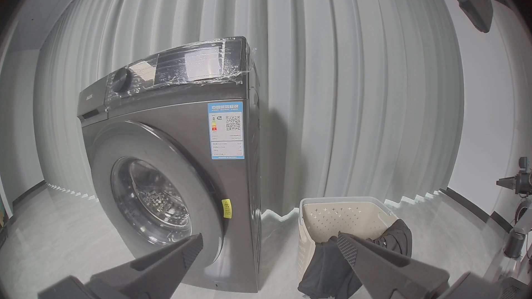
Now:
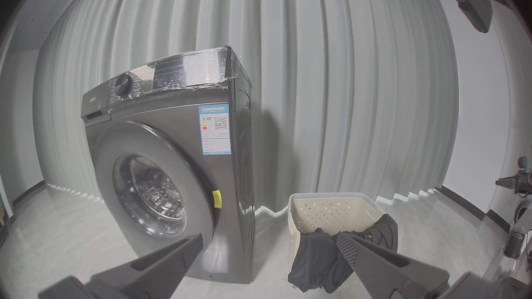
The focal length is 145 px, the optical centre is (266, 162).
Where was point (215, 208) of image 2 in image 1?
[224, 218]
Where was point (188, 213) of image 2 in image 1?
[193, 220]
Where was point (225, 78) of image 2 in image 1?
[240, 71]
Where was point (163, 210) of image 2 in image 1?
[166, 216]
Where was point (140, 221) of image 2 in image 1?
[141, 229]
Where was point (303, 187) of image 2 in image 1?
[311, 190]
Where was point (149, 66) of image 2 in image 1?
[151, 59]
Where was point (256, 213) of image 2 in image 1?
[262, 217]
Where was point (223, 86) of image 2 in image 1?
[237, 81]
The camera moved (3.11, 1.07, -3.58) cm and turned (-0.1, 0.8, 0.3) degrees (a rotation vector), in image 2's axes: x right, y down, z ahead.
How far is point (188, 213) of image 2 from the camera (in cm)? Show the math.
Match in image 1: (193, 220)
Lens distortion: too large to triangulate
Estimated depth ≈ 34.2 cm
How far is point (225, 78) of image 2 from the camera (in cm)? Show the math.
Match in image 1: (240, 71)
Lens distortion: too large to triangulate
Estimated depth ≈ 25.4 cm
